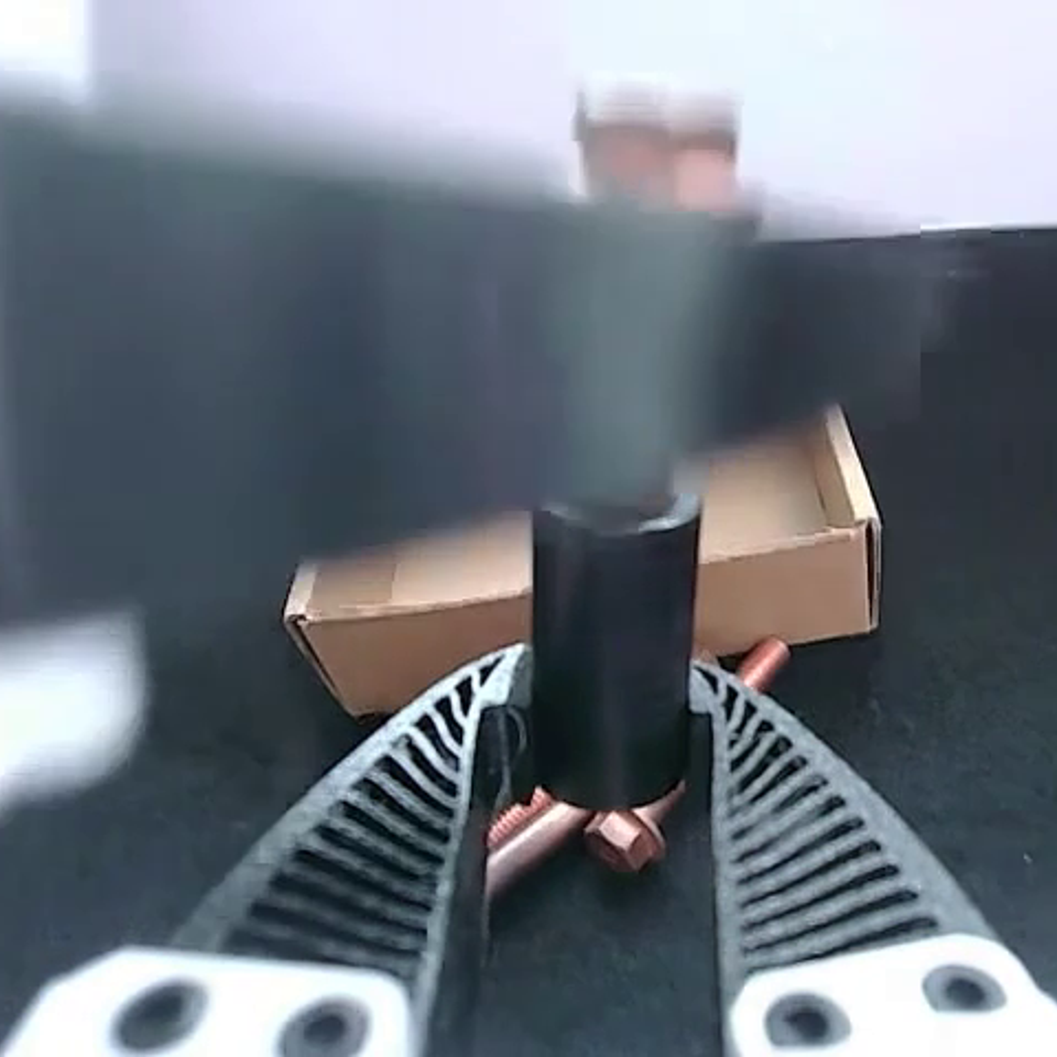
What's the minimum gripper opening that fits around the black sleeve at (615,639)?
approximately 19 millimeters
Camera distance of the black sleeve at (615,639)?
approximately 115 millimeters
